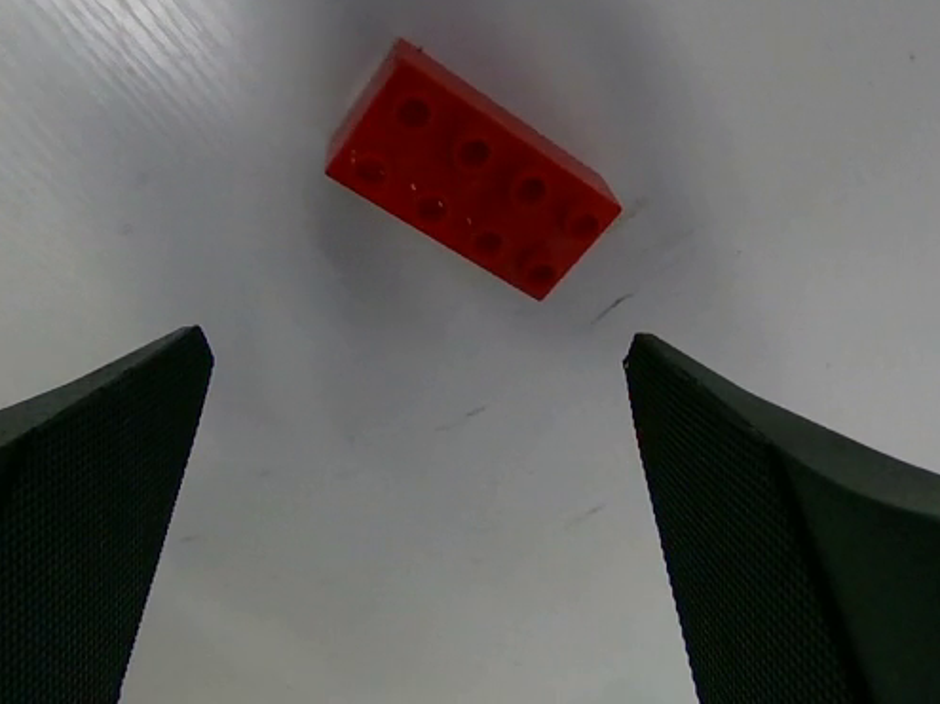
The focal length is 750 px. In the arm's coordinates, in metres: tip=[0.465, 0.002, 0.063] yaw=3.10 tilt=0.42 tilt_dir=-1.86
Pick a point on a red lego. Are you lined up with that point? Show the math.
Red lego: pixel (428, 148)
Spot straight below the gripper: (402, 233)
Offset right in the picture: about 0.006 m
Offset up in the picture: about 0.030 m
Picture right, in the arm's axes = (cos(yaw), sin(yaw)) = (cos(3.10), sin(3.10)) = (-0.999, 0.042)
Picture up, in the arm's axes = (-sin(yaw), cos(yaw)) = (-0.042, -0.999)
Move = offset right * picture right + offset up * picture up = 0.006 * (-0.999, 0.042) + 0.030 * (-0.042, -0.999) = (-0.007, -0.030) m
Goal = tip + move = (0.465, 0.002) + (-0.007, -0.030) = (0.458, -0.028) m
Length of the move = sqrt((-0.007)^2 + (-0.030)^2) = 0.031 m
Lined up (within 0.02 m)? 0.031 >= 0.02, so no
